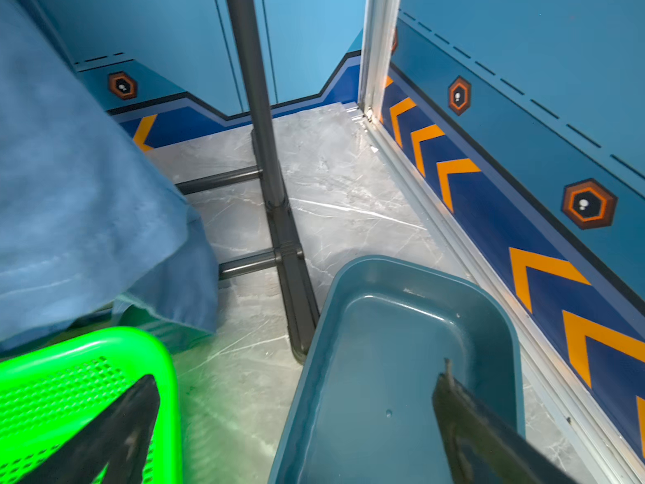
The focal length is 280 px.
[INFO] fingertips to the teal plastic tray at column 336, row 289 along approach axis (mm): 166
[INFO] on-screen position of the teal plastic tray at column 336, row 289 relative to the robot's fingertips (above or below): above
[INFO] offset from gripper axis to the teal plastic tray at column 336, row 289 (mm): right: 39, down: 89
